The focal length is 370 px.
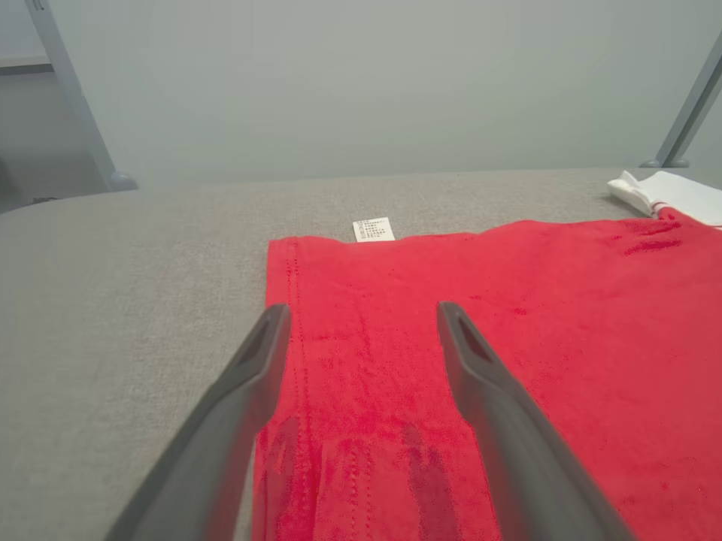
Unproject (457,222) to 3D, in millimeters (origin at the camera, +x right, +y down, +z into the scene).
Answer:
(69, -35, 263)

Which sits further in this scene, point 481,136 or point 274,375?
point 481,136

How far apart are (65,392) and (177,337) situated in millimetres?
51

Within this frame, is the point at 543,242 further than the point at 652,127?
No

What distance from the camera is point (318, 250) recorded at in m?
0.232

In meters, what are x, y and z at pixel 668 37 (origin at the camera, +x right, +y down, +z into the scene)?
(0.456, -0.346, 0.507)

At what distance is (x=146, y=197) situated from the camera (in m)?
0.307

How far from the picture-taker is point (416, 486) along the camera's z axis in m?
0.131

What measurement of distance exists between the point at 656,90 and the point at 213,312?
2.395 feet

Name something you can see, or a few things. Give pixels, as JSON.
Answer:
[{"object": "hem", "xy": [295, 361]}]

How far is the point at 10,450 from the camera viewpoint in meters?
0.147

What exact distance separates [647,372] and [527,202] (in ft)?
0.518

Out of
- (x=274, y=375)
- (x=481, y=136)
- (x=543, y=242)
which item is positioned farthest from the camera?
(x=481, y=136)

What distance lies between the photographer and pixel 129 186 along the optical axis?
58.3 cm

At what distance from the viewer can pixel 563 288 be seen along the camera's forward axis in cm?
20.1

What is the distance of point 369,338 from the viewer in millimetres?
180

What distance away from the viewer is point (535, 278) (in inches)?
8.15

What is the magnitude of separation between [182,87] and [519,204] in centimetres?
45.6
